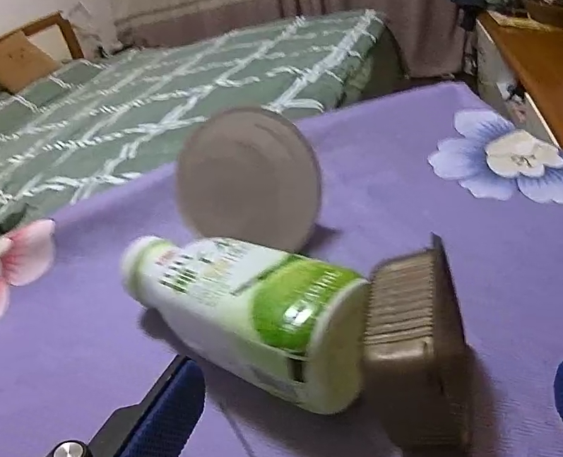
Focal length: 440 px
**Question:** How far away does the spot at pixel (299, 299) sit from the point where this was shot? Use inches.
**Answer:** about 6.1 inches

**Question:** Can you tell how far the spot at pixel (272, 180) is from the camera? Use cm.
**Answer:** about 26.0 centimeters

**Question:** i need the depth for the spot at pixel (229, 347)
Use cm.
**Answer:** about 16.4 centimeters

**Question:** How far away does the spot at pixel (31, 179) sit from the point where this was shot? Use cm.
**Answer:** about 105.4 centimeters

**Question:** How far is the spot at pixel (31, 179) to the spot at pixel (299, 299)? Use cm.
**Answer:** about 115.5 centimeters

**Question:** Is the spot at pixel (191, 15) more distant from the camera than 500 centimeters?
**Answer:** no

